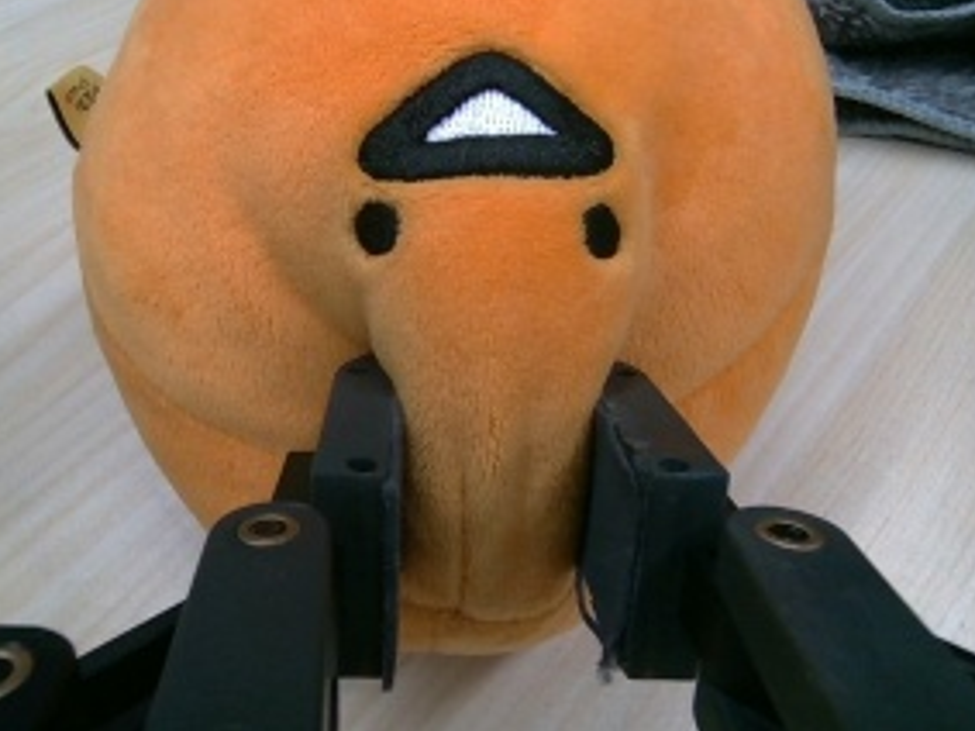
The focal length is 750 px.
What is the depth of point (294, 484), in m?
0.085
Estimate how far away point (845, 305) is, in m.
0.190
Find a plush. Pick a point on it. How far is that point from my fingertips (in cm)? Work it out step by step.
Where the fingertips would meet: pixel (484, 428), depth ≈ 11.4 cm
Plush: pixel (466, 170), depth ≈ 8.1 cm
Ahead = object depth − fingertip depth = 8.1 − 11.4 = -3.3 cm
Right of the fingertips ≈ -0.5 cm
Down from the fingertips ≈ -3.0 cm
Straight-line distance = √(ahead² + right² + down²) = √((-3.3)² + (-0.5)² + (-3.0)²) = 4.5 cm
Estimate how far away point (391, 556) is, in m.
0.076
